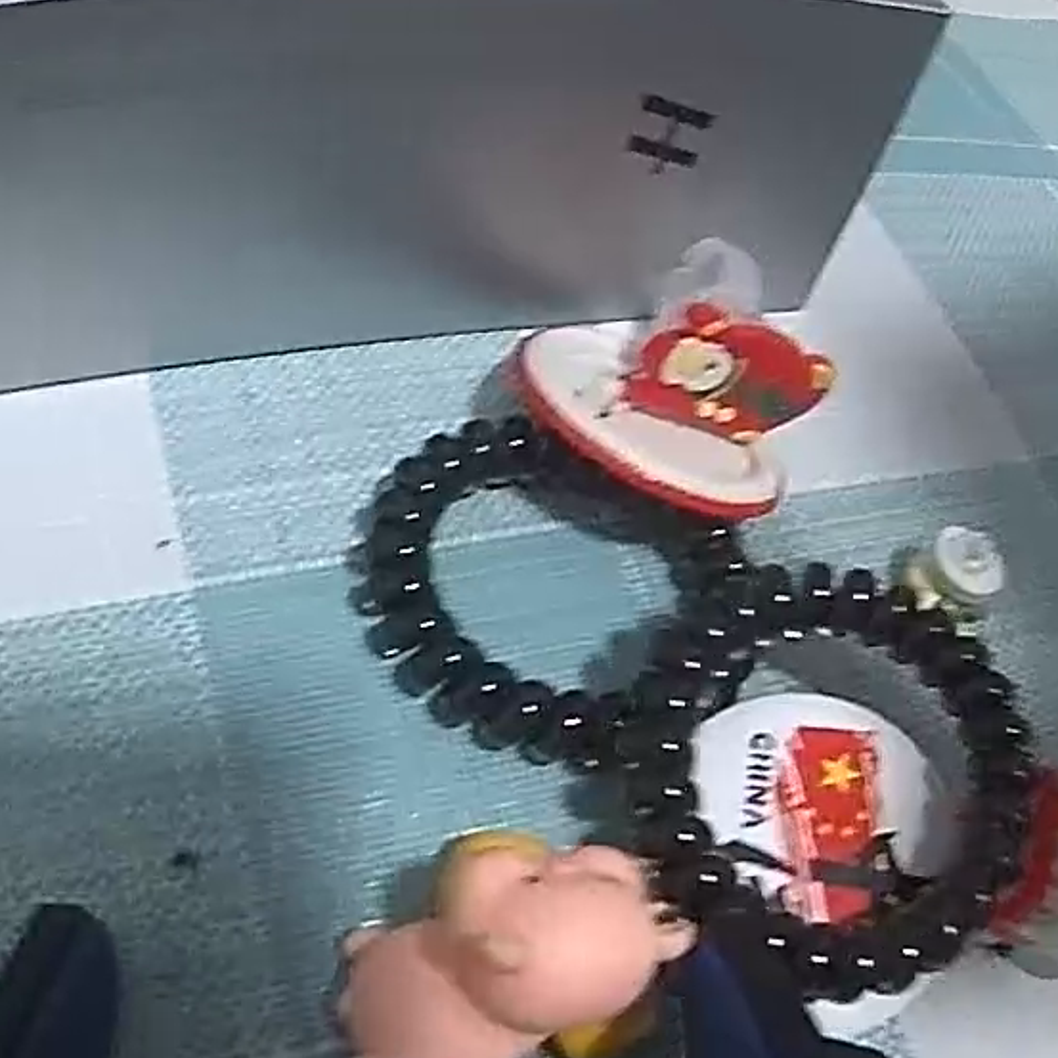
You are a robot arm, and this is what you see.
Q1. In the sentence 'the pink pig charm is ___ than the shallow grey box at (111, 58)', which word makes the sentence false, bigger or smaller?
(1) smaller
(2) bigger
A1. (2) bigger

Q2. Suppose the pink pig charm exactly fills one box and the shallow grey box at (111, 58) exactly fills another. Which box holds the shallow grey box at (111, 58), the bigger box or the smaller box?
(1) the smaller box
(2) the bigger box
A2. (2) the bigger box

